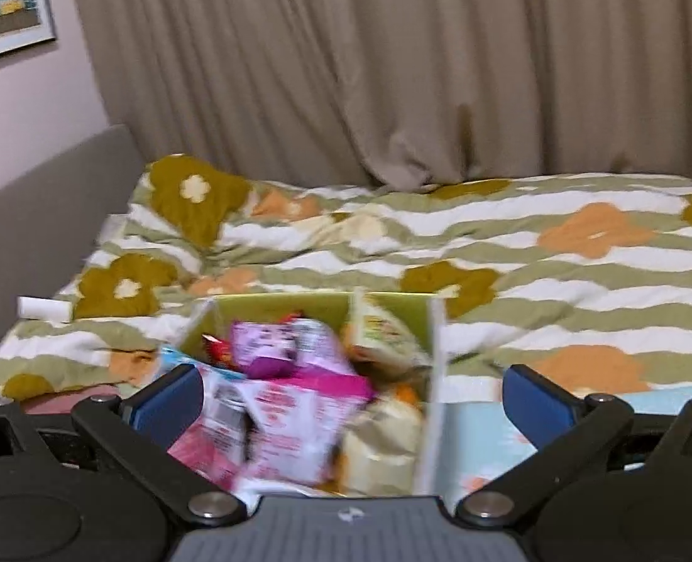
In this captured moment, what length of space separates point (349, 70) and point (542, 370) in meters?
0.98

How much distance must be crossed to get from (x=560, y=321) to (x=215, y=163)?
1.31m

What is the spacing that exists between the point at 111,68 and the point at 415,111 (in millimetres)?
1126

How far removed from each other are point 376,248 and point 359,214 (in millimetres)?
145

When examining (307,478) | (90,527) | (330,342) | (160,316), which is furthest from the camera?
(160,316)

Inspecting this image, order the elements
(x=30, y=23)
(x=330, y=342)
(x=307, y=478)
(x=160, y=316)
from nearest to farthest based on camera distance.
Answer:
(x=307, y=478) < (x=330, y=342) < (x=160, y=316) < (x=30, y=23)

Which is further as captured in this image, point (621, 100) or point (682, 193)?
point (621, 100)

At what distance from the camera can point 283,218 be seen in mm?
1289

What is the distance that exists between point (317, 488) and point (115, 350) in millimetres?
723

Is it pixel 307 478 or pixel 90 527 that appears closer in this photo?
pixel 90 527

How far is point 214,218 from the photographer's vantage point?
124.4cm

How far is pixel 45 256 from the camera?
45.65 inches

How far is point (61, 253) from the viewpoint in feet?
3.99

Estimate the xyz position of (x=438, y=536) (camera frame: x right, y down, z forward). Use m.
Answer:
(0.012, 0.033, 0.053)

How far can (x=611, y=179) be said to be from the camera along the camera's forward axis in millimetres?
1202

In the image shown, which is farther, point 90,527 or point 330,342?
point 330,342

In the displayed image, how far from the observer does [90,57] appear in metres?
1.44

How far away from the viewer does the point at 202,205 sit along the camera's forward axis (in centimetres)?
123.7

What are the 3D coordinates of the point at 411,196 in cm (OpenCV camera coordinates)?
(18.5, -23.6, 129.3)

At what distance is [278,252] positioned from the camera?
119.6cm

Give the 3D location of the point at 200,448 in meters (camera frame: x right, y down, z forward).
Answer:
(-0.102, 0.119, 0.305)

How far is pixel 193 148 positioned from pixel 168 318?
878mm

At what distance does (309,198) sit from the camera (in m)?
1.42
